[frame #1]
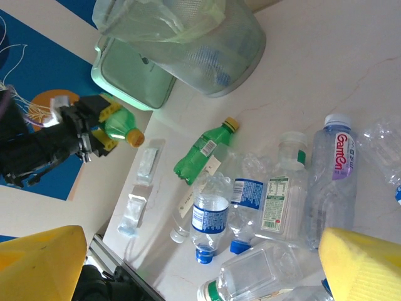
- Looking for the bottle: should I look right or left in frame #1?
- right
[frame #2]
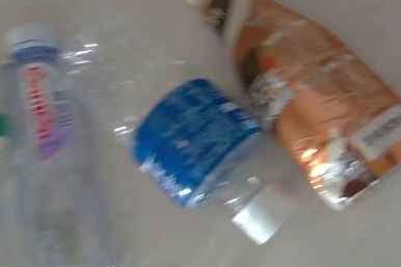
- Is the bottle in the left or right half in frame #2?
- left
